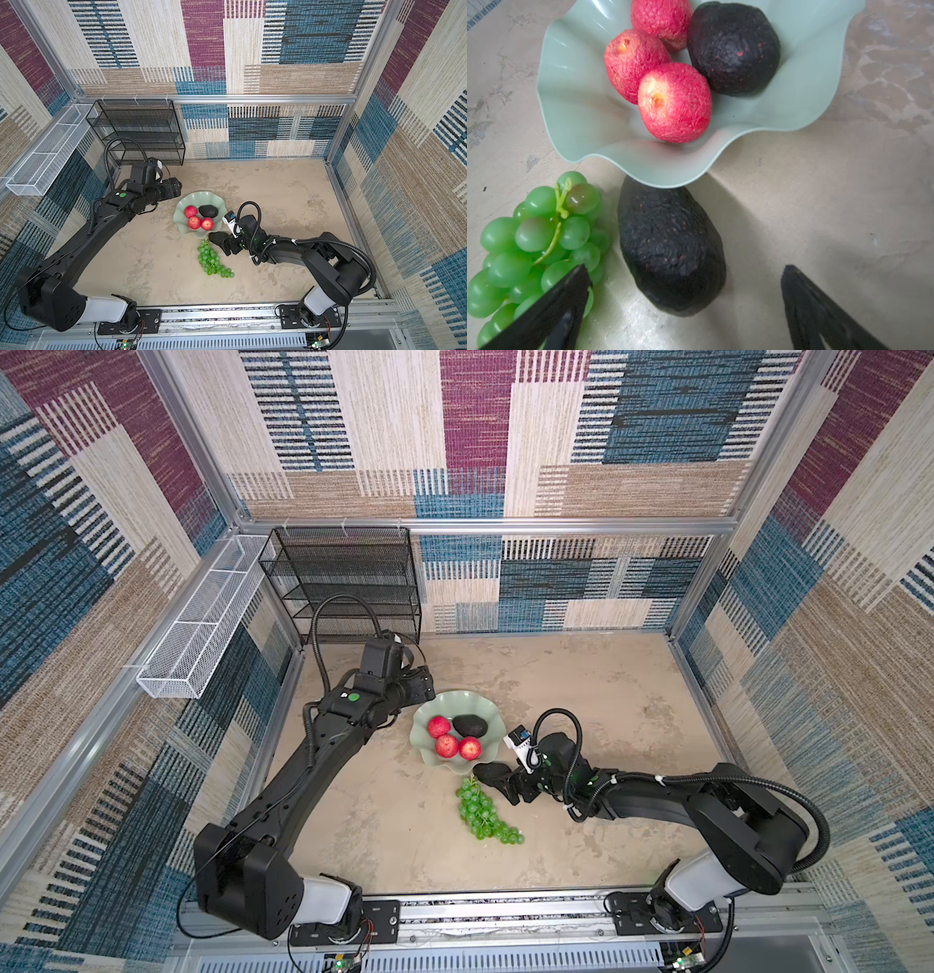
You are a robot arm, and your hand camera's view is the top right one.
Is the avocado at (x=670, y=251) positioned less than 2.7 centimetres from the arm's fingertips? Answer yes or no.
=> yes
